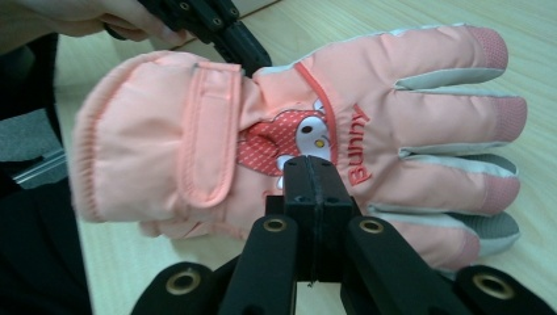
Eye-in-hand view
At what distance from the camera does the surface at x=16, y=187 appear? A rough figure will do.
Answer:
~41 centimetres
How far away from the viewer does the surface at x=21, y=299 sit? A rough figure will do.
Answer:
~26 centimetres
Distance of the surface at x=276, y=154 from camera < 20 centimetres? (yes/no)
Answer:
yes
Of the surface at x=463, y=41 and the surface at x=107, y=280, is the latter farther from the camera? (yes/no)
Answer:
yes
Along the viewing direction, how far away is the surface at x=434, y=226? A rough figure will do.
Answer:
~11 centimetres
Is the surface at x=87, y=234 at less than 40 centimetres from the camera? (yes/no)
Answer:
yes
